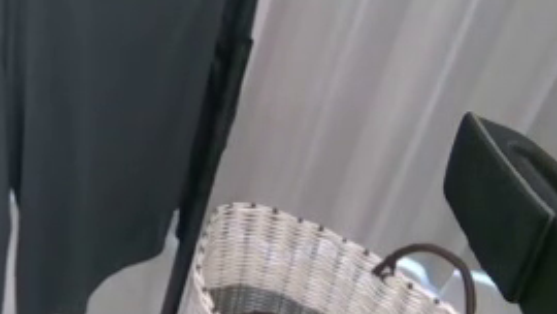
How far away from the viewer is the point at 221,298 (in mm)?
1085

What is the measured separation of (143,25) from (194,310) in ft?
1.187

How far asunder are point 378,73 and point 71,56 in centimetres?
92.5

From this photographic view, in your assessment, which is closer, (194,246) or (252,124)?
(194,246)

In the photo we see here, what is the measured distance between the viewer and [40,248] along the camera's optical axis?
2.556 ft

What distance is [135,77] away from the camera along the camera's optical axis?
0.756 metres

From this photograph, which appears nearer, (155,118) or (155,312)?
(155,118)

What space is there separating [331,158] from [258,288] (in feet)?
1.756

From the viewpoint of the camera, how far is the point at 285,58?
1.405 m

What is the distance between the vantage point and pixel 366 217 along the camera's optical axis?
5.606ft

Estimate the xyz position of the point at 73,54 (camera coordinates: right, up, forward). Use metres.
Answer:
(-0.210, 0.105, 0.654)

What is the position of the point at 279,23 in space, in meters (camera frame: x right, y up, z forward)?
(-0.005, 0.267, 1.355)

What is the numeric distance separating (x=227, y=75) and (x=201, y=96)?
0.137m

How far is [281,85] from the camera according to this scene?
56.67 inches

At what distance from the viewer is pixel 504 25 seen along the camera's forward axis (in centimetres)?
147.3

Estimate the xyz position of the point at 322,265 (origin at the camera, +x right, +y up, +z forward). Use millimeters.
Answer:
(63, -169, 1073)

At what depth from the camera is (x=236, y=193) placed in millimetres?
1568

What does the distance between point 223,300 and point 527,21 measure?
0.875 m

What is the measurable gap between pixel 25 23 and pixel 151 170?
1.091 ft

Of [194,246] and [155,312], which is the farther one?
[155,312]

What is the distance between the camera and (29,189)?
2.328ft
